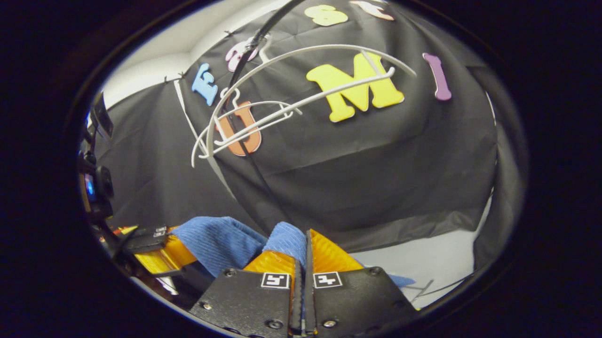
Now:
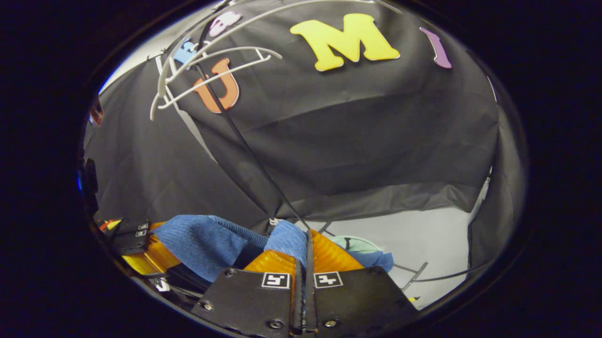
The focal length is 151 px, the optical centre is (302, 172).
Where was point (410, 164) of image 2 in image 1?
[415, 199]
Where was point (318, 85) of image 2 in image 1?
[332, 135]
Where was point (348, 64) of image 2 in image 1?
[358, 113]
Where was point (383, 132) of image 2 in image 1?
[389, 174]
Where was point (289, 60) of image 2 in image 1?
[305, 109]
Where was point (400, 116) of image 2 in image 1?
[404, 158]
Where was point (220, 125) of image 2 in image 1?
[242, 167]
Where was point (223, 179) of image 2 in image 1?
[243, 216]
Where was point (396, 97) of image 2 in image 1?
[400, 141]
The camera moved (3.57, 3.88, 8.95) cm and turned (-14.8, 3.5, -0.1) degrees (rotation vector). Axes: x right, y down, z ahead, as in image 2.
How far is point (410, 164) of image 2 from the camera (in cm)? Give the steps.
Same point in image 1: (415, 199)
Lens distortion: too large to triangulate
Estimated depth: about 64.0 cm
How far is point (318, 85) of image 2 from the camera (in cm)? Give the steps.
Same point in image 1: (332, 135)
Lens distortion: too large to triangulate
Estimated depth: about 49.0 cm
